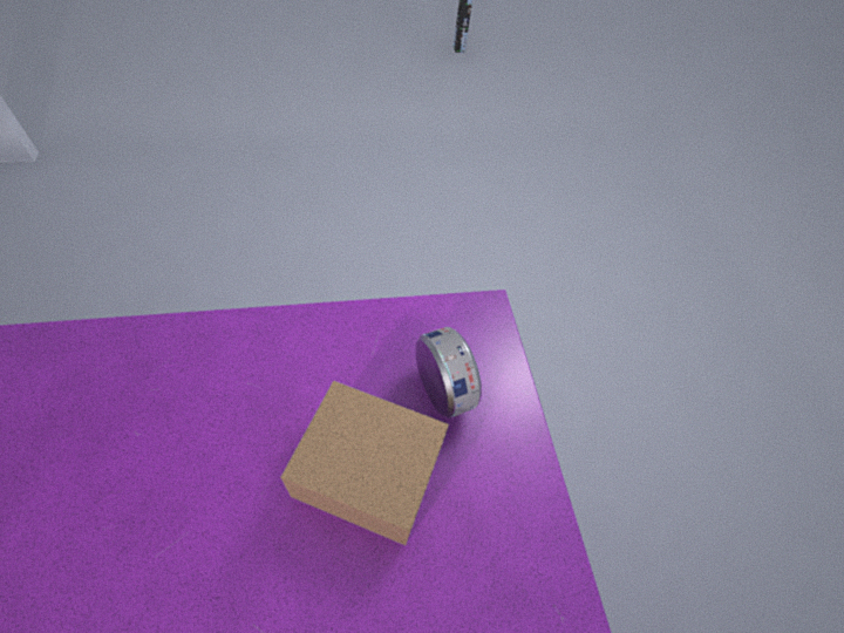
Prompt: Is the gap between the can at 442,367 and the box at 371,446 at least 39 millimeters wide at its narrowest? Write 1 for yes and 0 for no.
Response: 0

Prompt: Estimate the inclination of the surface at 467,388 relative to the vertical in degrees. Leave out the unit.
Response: 37

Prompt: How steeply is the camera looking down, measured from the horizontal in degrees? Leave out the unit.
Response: 55

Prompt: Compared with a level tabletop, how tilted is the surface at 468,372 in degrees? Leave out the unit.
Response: 33

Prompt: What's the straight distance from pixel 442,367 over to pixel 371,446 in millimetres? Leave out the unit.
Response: 92

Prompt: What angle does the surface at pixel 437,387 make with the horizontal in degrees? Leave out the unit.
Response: 90

